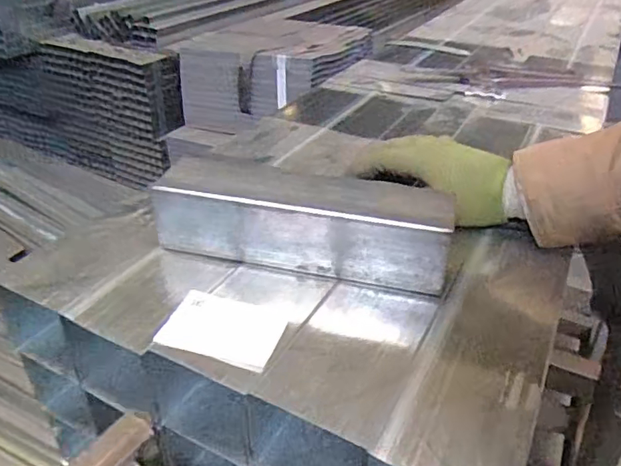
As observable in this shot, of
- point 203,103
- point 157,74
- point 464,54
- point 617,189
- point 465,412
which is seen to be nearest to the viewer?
point 465,412

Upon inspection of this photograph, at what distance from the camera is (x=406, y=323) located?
1.374 feet

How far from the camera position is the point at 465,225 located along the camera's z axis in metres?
0.474

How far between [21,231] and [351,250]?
240.1 centimetres

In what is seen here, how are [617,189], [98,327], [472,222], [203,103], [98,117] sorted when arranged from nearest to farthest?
1. [98,327]
2. [617,189]
3. [472,222]
4. [203,103]
5. [98,117]

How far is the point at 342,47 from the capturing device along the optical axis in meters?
1.895

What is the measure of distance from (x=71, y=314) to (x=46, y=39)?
8.405 feet

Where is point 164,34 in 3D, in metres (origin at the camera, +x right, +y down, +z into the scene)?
(-0.648, -0.882, 2.358)

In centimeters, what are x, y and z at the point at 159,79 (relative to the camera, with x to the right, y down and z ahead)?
(-64.8, -65.7, 227.8)

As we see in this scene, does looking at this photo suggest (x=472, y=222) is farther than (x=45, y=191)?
No

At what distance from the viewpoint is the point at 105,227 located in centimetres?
47.8

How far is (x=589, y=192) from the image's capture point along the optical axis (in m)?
0.421

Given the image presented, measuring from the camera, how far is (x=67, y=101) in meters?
2.647

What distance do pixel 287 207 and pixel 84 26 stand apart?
249.1 cm

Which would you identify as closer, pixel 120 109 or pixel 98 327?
pixel 98 327

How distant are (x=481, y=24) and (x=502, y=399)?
3.548 ft

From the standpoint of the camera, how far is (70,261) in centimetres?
43.4

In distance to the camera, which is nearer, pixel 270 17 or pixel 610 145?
pixel 610 145

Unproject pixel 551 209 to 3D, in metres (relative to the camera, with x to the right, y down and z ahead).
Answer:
(0.196, -0.019, 0.432)

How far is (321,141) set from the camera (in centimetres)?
63.8

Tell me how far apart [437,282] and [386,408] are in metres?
0.114

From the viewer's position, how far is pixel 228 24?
2.535 meters

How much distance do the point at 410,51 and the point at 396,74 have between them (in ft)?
0.565
